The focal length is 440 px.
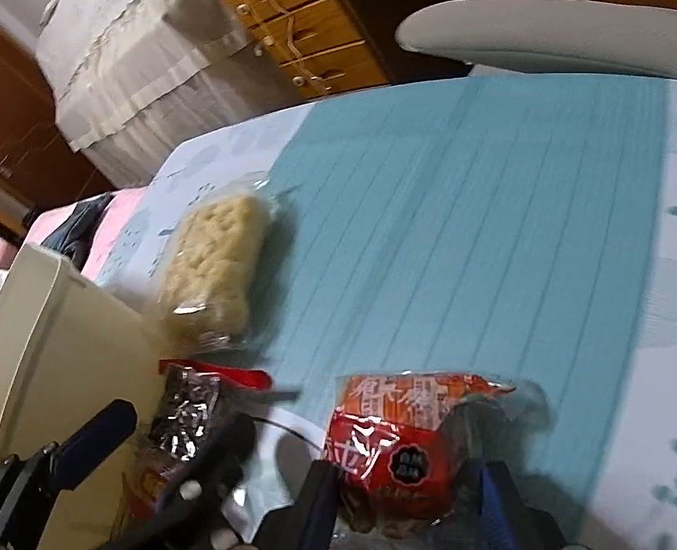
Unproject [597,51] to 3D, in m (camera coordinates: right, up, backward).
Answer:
(0.128, 0.127, -0.182)

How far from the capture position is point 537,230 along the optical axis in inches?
6.14

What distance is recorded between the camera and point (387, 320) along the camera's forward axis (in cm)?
17.2

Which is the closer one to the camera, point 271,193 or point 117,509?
point 117,509

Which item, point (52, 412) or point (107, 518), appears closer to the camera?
point (52, 412)

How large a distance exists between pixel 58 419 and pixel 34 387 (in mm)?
21

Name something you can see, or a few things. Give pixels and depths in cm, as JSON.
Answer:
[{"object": "orange-red snack packet", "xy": [407, 446], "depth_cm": 10.5}]

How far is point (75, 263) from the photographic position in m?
0.849

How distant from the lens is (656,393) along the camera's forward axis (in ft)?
0.337

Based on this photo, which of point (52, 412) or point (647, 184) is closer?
point (647, 184)

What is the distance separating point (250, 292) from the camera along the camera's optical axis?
0.230m

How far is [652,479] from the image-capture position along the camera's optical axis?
0.091 m

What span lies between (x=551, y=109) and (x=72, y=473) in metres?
0.272

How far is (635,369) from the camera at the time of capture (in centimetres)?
11.0

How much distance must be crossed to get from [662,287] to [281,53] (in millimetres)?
1261

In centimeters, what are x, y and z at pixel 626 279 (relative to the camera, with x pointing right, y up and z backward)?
(9.7, 0.2, -12.6)

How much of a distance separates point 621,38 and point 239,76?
4.169ft

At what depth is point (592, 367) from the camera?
0.119 m
